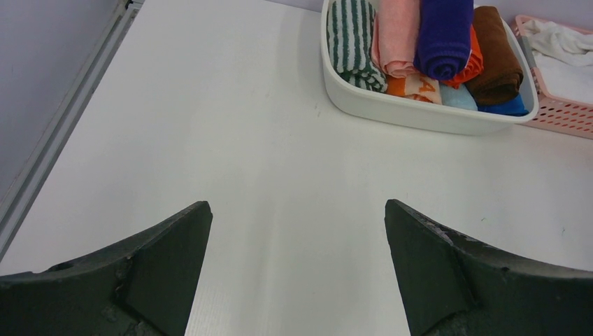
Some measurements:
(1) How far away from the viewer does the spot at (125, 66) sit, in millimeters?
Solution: 464 millimeters
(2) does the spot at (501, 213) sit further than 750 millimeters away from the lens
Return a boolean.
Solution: False
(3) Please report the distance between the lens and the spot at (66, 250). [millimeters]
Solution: 336 millimeters
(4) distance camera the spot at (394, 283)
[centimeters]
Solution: 38.1 centimeters
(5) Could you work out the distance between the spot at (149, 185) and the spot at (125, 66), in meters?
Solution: 0.212 meters
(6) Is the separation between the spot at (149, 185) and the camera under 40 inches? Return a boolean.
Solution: True
